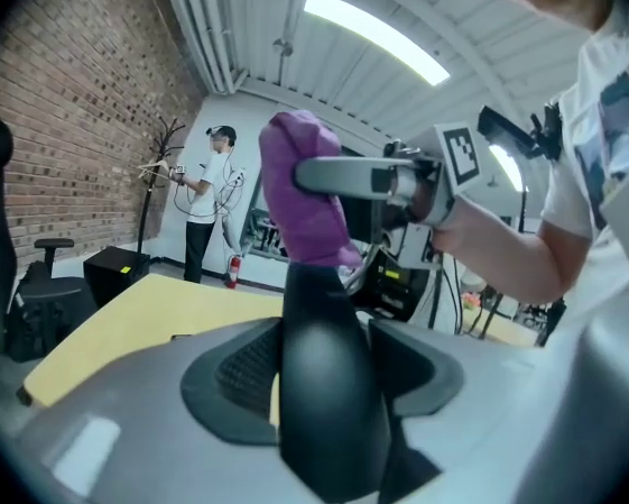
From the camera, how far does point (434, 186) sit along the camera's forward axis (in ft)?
0.396

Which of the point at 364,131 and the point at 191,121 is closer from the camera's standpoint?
the point at 191,121

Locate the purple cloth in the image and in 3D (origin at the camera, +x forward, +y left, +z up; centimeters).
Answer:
(303, 222), at (13.8, 0.9, 2.4)

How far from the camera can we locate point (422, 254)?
0.161 metres

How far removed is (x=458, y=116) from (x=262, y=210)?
2839 mm

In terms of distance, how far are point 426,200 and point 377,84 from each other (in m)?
2.183

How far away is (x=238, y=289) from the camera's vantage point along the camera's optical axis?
7.220 feet

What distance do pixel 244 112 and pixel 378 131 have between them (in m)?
1.992

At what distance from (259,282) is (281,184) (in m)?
2.573

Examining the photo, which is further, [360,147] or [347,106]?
[360,147]

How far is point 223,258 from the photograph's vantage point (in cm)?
220.3

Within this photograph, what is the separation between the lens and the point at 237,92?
167.9 centimetres

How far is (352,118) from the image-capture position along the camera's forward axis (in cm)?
201.0

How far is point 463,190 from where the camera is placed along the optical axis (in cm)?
12.1

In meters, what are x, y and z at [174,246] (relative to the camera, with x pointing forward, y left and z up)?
(1.956, 1.928, 0.045)

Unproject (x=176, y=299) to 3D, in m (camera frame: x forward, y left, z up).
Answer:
(0.463, 0.450, -0.161)

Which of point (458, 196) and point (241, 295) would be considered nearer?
point (458, 196)

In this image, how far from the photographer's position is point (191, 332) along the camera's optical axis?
36.0 centimetres

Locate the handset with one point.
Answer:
(325, 384)
